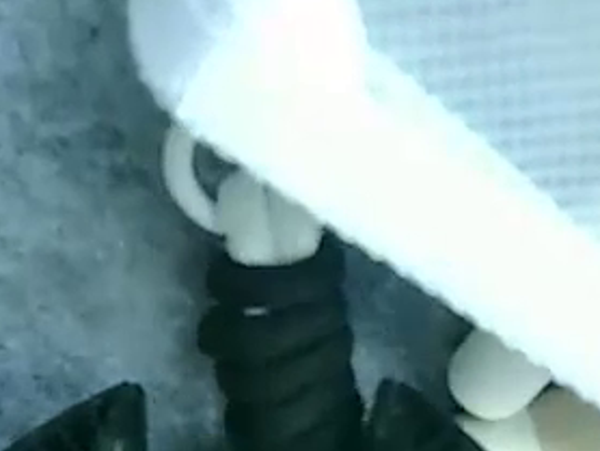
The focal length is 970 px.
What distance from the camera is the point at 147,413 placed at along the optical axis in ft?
0.439

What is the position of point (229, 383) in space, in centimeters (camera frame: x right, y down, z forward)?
(-0.8, 1.8, 11.3)

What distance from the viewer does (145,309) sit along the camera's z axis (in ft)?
0.414

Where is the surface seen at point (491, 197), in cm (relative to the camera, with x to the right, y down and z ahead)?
(2.3, -0.3, 11.9)

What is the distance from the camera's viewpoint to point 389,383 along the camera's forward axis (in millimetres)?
126

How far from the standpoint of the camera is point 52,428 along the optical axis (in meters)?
0.111

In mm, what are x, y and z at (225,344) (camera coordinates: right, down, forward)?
(-9, 14, 111)

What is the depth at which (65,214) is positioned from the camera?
0.393ft

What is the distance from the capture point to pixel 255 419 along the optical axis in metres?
0.113

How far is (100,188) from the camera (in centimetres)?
11.8

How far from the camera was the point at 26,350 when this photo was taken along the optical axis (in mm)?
128

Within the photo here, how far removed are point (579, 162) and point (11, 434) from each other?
84 millimetres

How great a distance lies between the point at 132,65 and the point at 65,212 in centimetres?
2.1

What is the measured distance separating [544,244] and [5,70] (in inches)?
2.67

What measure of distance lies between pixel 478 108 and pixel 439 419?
37mm

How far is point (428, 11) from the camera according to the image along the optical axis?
112 mm

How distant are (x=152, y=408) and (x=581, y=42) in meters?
0.072
